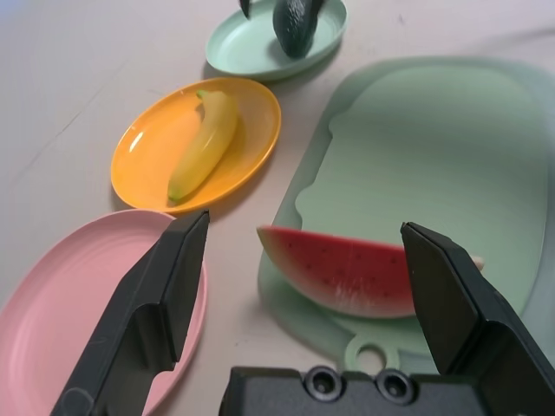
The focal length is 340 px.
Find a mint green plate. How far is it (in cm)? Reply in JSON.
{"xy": [244, 48], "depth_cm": 48.2}
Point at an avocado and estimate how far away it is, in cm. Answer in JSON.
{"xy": [296, 16], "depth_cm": 38.5}
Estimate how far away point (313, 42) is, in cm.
44.4
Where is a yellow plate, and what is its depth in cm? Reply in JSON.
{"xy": [149, 151], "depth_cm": 40.7}
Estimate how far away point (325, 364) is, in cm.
22.5
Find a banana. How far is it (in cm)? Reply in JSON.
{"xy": [201, 156], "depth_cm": 34.6}
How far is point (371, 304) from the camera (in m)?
0.215
